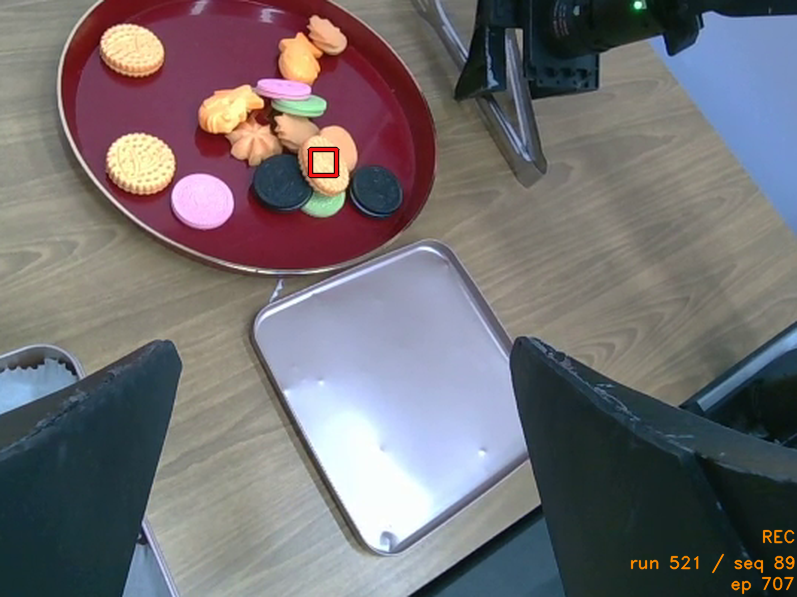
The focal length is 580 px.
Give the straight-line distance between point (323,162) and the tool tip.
30.9 centimetres.
